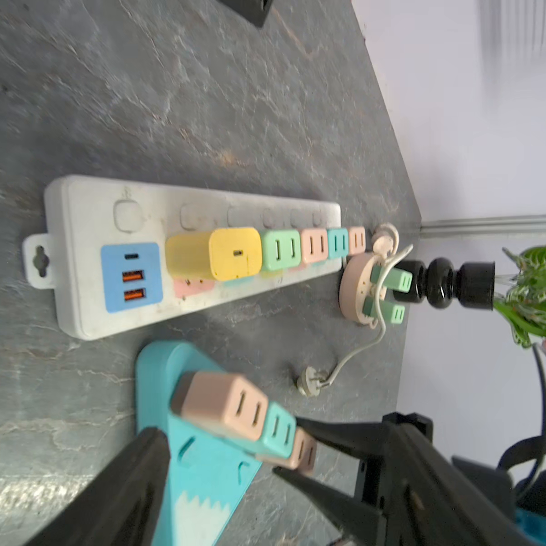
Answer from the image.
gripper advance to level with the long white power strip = 9.4 cm
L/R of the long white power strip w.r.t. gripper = Left
